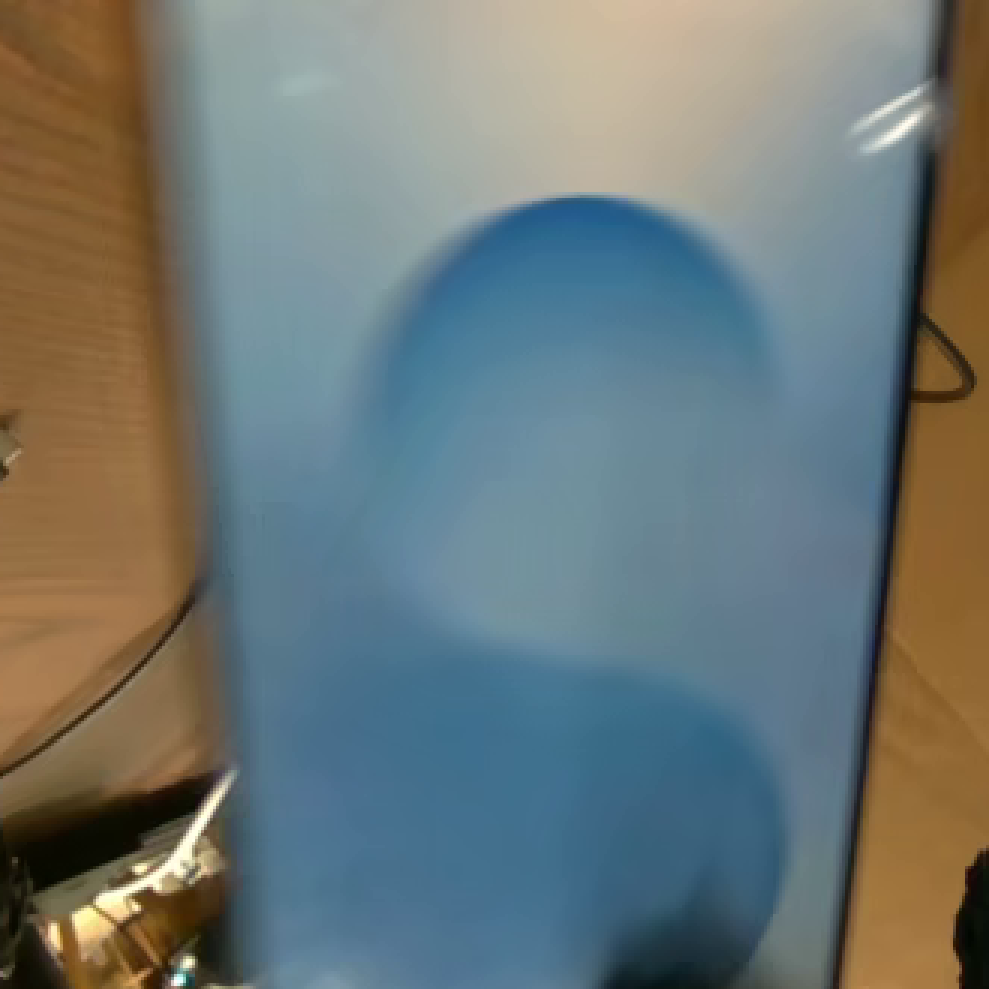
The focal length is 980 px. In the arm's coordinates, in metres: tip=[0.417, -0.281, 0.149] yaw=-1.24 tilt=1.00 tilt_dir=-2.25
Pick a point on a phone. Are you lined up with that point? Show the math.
Phone: pixel (548, 214)
Where the gripper would land if lowered vertically: (431, 821)
Error right in the image ≈ 0.040 m
Error up in the image ≈ 0.027 m
Image right, in the arm's axes = (cos(yaw), sin(yaw)) = (cos(-1.24), sin(-1.24)) = (0.325, -0.946)
Image up, in the arm's axes = (-sin(yaw), cos(yaw)) = (0.946, 0.325)
Move = error right * image right + error up * image up = 0.040 * (0.325, -0.946) + 0.027 * (0.946, 0.325) = (0.039, -0.029) m
New position = tip + move = (0.417, -0.281) + (0.039, -0.029) = (0.456, -0.310) m
Length of the move = sqrt(0.039^2 + (-0.029)^2) = 0.049 m
Lined up (within 0.02 m)? 0.049 >= 0.02, so no
